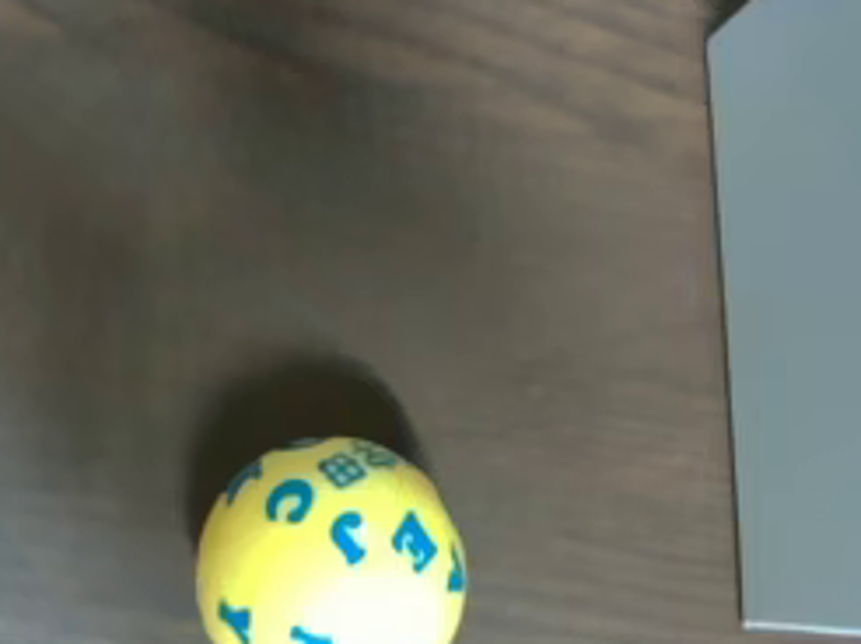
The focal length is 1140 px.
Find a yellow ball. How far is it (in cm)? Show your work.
Pixel: (327, 540)
Opposite edges: (197, 577), (463, 577)
Size in pixels = 463 - 197 = 266 px
True size: about 6.2 cm
Depth = focal length * true size / size in pixels = 1140 * 6.2 / 266 = 26.6 cm
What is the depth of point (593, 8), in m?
0.361
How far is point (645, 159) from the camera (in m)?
0.355
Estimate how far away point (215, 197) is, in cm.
32.6
